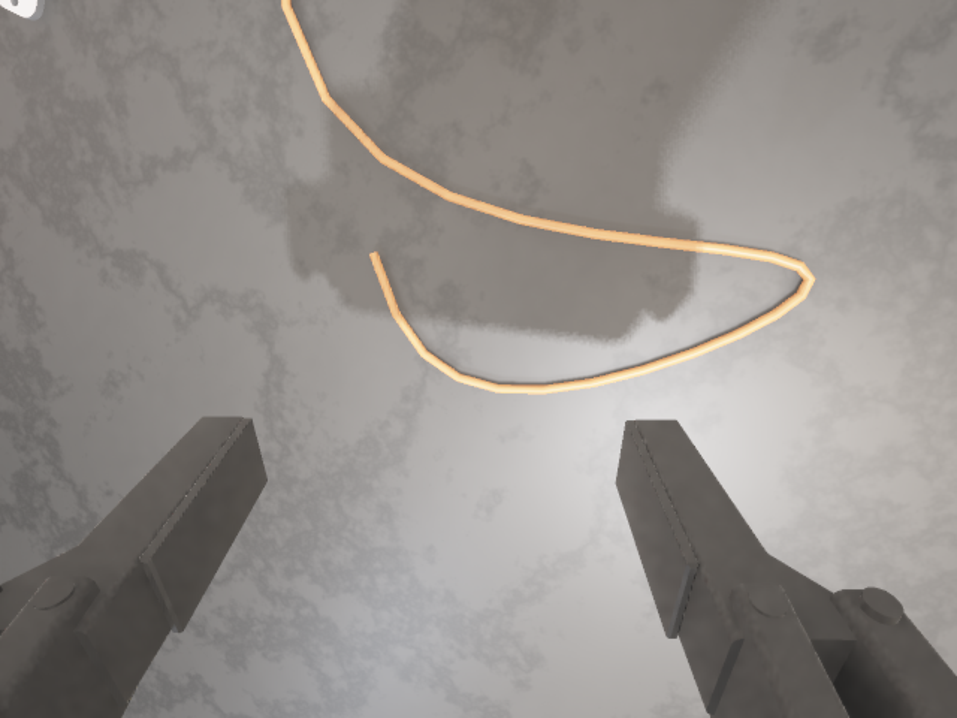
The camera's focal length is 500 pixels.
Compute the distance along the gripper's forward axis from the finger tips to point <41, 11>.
152mm
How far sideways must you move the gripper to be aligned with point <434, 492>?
left by 11mm
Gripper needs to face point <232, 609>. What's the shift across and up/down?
left by 116mm / down by 159mm
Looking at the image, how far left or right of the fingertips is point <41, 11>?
left by 170mm
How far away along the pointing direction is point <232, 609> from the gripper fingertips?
72mm
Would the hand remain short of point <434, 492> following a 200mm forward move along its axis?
no
